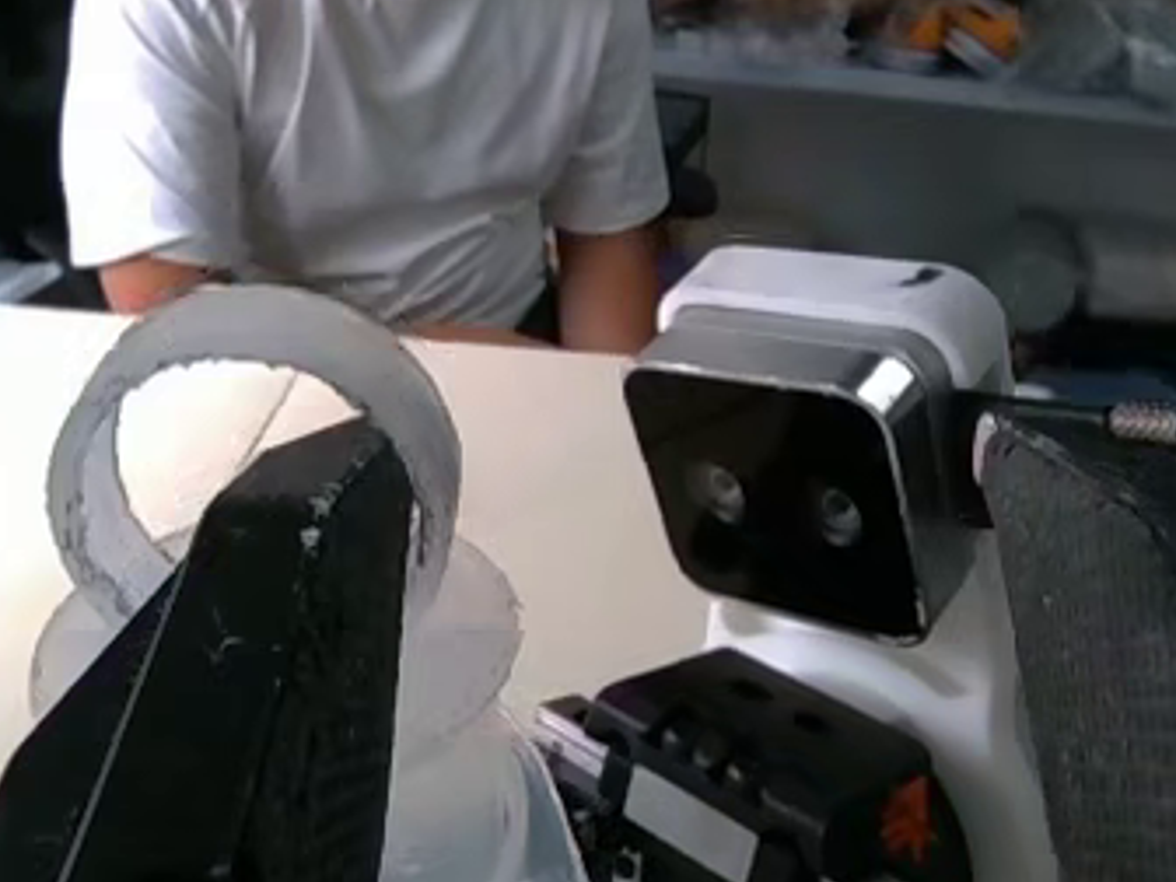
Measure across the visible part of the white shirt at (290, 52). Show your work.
True size ≈ 46.3 cm
Edges: (76, 14), (655, 119)
Size in the image = √((655 − 76)² + (119 − 14)²) = 588 px
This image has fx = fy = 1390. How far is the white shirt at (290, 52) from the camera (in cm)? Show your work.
Distance = focal length × true size / size in the image = 1390 × 46.3 / 588 = 109.5 cm
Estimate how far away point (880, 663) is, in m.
0.198
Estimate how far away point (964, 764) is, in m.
0.192
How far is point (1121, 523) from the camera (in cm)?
8.0
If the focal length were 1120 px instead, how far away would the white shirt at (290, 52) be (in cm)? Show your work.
Distance = focal length × true size / size in the image = 1120 × 46.3 / 588 = 88.2 cm
